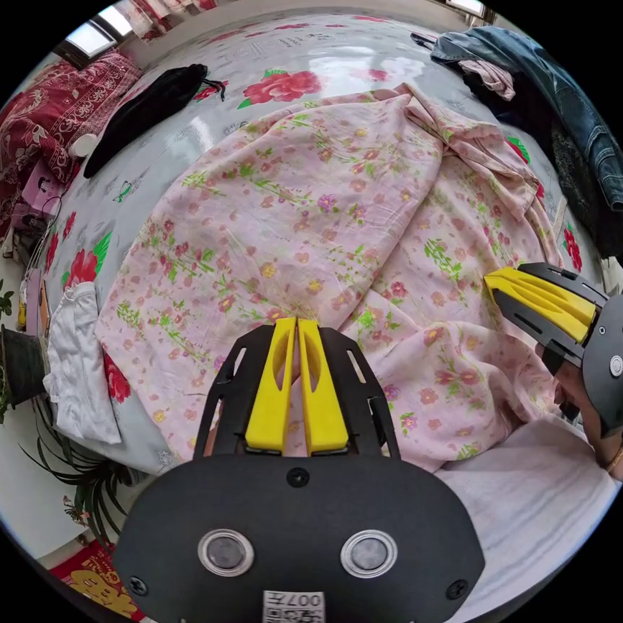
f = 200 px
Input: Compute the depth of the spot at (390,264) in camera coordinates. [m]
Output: Approximately 0.181 metres.
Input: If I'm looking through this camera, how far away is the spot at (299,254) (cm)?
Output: Approximately 18.7 centimetres.
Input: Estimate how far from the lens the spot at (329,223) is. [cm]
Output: Approximately 18.8 centimetres.
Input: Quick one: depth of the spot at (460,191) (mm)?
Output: Approximately 178 millimetres.
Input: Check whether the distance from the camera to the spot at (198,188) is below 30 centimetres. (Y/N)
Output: Y.
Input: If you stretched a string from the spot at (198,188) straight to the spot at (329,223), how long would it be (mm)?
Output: Approximately 167 millimetres.
